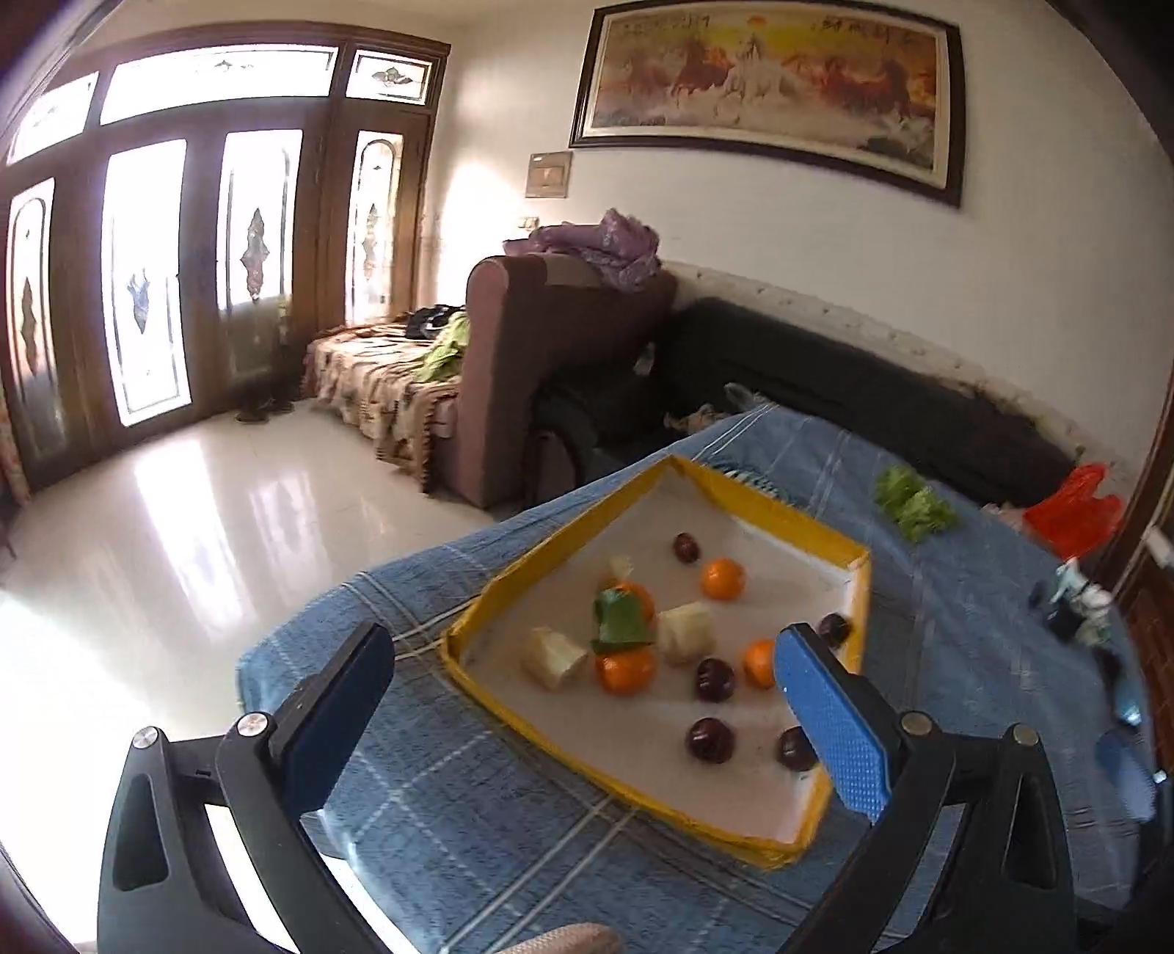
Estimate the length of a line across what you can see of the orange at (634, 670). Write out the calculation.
Real size ~ 3.5 cm
Edge pixels: (598, 678), (656, 666)
Apparent size = sqrt((656 - 598)**2 + (678 - 666)**2) = 59 px
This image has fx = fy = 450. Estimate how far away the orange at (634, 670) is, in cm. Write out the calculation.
Distance = focal length * real size / apparent size = 450 * 3.5 / 59 = 26.7 cm
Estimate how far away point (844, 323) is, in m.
1.494
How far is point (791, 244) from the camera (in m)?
1.522
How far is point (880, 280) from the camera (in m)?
1.347
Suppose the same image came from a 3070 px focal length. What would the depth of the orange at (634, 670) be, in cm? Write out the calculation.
Distance = focal length * real size / apparent size = 3070 * 3.5 / 59 = 182.1 cm
